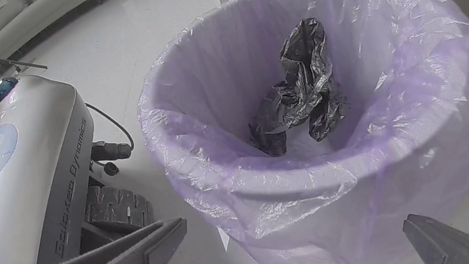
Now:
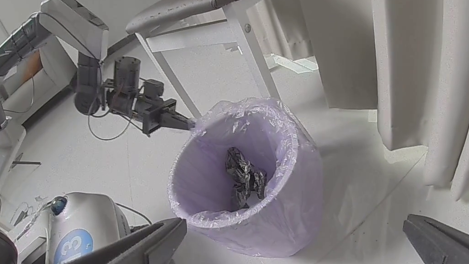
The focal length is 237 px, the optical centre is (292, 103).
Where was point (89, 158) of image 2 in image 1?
[95, 64]
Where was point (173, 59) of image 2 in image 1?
out of view
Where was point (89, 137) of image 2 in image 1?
[102, 44]
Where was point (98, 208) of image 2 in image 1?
[53, 100]
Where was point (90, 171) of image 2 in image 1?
[92, 77]
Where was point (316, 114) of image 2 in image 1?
hidden
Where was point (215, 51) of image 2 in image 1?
out of view
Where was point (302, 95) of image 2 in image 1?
hidden
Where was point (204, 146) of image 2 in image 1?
[239, 22]
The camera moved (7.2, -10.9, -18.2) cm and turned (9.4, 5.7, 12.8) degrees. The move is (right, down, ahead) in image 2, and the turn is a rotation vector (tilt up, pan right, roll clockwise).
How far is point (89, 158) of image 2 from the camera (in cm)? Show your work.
Match in image 1: (95, 64)
Lens distortion: too large to triangulate
Depth ≈ 91.7 cm
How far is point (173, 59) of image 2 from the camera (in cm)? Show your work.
Match in image 1: out of view, so can't triangulate
Depth ≈ 152.3 cm
